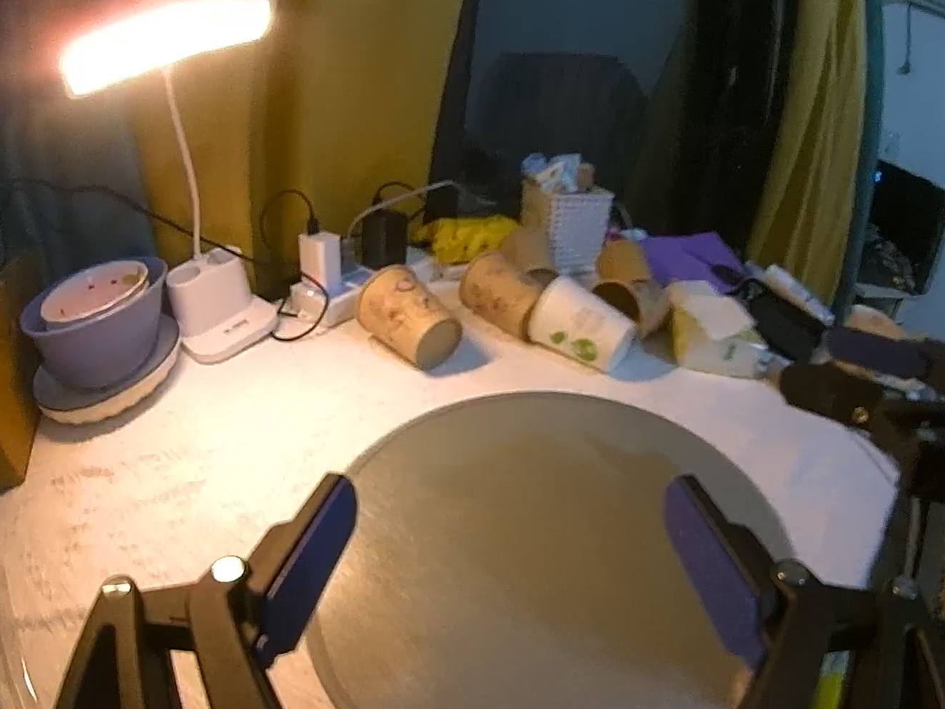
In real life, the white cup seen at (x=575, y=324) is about four inches long.
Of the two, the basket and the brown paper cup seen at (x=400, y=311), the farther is the basket.
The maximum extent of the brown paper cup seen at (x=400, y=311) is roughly four inches.
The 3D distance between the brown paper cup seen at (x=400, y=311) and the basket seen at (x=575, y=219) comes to twelve inches.
